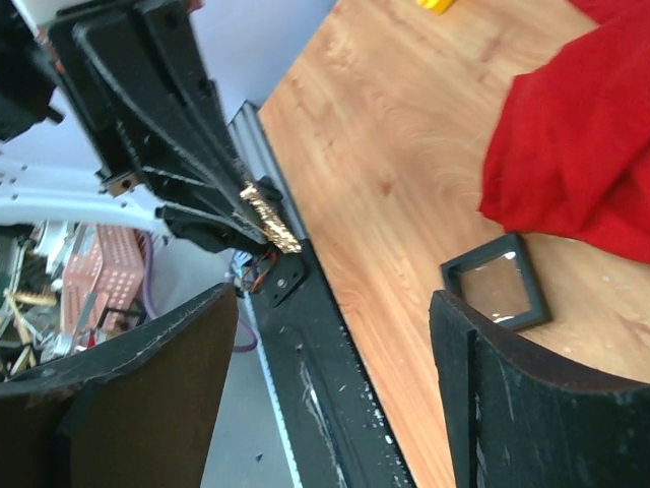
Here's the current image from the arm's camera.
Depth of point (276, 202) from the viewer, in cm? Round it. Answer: 60 centimeters, roughly.
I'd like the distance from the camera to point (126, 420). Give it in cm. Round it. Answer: Somewhere near 8 centimeters.
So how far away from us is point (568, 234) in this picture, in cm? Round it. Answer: About 30 centimeters.
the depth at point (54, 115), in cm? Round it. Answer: Depth: 31 centimeters.
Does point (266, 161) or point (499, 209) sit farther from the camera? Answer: Point (266, 161) is the farther one.
